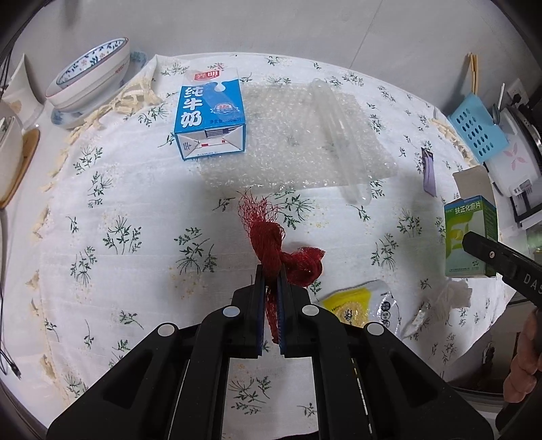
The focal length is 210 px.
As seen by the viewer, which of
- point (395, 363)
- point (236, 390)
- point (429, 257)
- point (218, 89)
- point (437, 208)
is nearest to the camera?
point (395, 363)

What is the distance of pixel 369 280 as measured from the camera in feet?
0.599

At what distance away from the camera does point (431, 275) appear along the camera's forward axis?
195 mm

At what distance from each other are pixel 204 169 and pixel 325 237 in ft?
0.440

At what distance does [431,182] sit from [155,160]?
37.3cm

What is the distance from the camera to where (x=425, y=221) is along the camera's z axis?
0.219 m

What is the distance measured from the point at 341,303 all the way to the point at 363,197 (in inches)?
4.64

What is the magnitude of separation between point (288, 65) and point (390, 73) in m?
0.237

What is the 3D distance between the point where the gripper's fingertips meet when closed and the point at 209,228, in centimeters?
7.6

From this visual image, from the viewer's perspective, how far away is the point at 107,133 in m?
0.190

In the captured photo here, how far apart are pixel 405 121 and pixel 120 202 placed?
447 millimetres

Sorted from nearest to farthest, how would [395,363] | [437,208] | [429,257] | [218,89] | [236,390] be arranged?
[395,363] < [236,390] < [218,89] < [429,257] < [437,208]

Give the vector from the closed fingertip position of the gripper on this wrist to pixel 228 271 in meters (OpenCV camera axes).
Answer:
(-0.034, 0.006, 0.038)

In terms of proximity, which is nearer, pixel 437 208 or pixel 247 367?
pixel 247 367

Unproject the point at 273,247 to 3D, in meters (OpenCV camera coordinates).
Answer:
(0.002, 0.013, 0.109)

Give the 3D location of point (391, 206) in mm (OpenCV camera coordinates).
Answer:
(144, -19, 215)

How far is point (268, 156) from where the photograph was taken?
0.687ft

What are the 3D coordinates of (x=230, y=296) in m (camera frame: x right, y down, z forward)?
(-0.031, 0.061, 0.162)

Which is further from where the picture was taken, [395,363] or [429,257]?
[429,257]

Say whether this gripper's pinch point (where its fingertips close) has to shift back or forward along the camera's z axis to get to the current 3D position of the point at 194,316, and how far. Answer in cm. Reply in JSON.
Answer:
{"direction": "forward", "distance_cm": 2.1}

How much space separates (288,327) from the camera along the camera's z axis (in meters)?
0.067

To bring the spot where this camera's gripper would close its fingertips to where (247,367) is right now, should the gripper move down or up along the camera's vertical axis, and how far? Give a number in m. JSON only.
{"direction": "down", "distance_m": 0.086}

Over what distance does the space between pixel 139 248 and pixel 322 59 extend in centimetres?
42.3

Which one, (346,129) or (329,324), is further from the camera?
(346,129)

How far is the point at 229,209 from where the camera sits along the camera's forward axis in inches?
7.31

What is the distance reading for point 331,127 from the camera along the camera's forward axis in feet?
0.785

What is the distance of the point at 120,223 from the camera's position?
0.165 metres
